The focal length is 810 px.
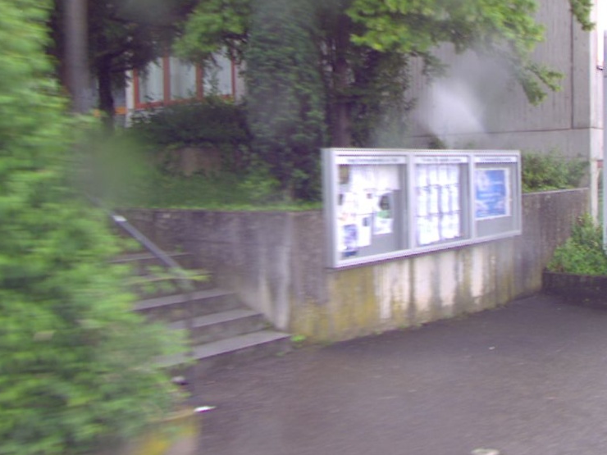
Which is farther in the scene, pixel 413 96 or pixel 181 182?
pixel 413 96

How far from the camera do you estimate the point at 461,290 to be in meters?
9.55

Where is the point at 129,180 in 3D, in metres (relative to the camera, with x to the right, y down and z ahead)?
(-2.14, -0.56, 10.08)

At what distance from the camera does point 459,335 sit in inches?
317

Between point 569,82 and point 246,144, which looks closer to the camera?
point 246,144

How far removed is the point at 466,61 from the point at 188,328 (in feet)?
30.5

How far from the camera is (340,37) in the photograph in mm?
10366

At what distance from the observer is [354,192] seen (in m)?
7.87

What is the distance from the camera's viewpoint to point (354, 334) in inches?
310

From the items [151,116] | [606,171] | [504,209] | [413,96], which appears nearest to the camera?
[504,209]

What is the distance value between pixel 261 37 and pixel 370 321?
2917 millimetres

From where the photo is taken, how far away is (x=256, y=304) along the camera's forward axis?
7463mm

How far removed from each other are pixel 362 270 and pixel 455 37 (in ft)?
16.8

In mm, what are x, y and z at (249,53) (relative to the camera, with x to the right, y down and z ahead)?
(-523, -1659, 8037)

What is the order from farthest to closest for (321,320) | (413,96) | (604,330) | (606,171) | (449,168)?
(413,96) → (606,171) → (449,168) → (604,330) → (321,320)

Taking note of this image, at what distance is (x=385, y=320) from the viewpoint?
835 centimetres

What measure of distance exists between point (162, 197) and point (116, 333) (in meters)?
3.09

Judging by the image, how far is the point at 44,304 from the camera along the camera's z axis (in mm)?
3659

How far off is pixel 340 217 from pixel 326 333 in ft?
3.40

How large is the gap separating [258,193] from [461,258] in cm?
265

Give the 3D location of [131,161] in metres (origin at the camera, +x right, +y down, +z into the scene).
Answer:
(-2.52, -0.94, 12.03)

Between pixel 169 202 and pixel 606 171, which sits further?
pixel 606 171

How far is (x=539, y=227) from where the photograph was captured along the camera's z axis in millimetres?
11304
